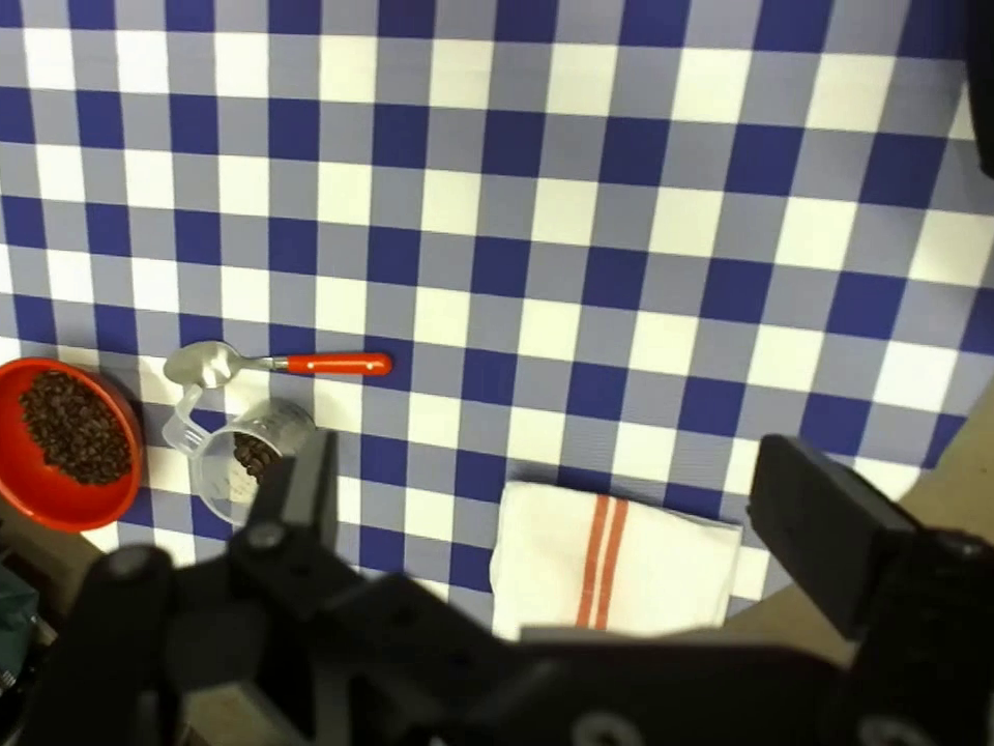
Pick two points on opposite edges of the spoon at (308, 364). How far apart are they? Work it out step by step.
Real size ≈ 18.8 cm
Endpoints: (164, 364), (391, 364)
Apparent size = 391 - 164 = 227 px
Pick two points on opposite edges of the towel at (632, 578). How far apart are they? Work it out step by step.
Real size ≈ 17.6 cm
Endpoints: (492, 556), (730, 594)
Apparent size = sqrt((730 - 492)^2 + (594 - 556)^2) = 241 px
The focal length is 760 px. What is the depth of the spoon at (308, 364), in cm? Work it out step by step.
Distance = focal length * real size / apparent size = 760 * 18.8 / 227 = 62.9 cm
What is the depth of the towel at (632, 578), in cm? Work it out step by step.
Distance = focal length * real size / apparent size = 760 * 17.6 / 241 = 55.5 cm
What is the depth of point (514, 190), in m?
0.529
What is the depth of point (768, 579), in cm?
57.1
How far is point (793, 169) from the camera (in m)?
0.482
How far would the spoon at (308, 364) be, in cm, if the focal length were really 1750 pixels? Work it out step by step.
Distance = focal length * real size / apparent size = 1750 * 18.8 / 227 = 144.9 cm
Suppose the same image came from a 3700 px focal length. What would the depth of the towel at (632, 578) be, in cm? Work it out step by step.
Distance = focal length * real size / apparent size = 3700 * 17.6 / 241 = 270.2 cm
